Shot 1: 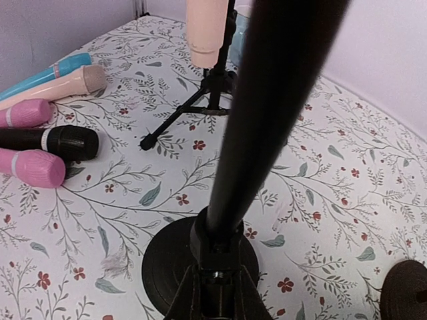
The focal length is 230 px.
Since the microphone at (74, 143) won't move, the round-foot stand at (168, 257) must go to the left in the image to meet it.
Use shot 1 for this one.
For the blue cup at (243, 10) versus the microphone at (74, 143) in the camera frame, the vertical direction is up.
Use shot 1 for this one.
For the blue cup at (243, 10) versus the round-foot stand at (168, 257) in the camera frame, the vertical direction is up.
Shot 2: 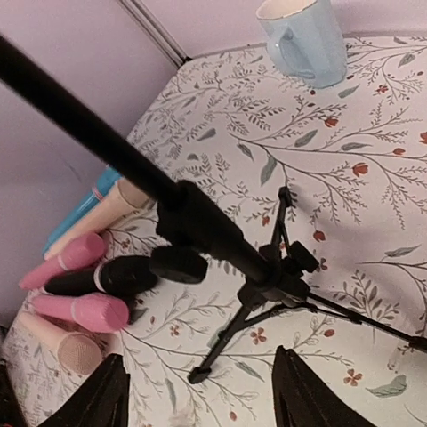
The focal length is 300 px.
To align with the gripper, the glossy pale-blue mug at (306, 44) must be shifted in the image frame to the left.
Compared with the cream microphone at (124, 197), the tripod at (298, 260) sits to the right in the photo.
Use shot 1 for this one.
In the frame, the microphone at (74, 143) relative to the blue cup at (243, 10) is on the left.
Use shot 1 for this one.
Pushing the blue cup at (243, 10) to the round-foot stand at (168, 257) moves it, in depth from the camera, closer
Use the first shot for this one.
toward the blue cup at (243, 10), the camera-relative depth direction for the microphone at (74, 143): farther
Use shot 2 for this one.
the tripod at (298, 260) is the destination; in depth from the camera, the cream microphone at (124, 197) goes closer
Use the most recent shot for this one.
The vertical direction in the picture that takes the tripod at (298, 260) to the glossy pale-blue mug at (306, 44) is up.
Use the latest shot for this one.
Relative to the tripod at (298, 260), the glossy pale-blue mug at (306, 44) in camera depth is farther.
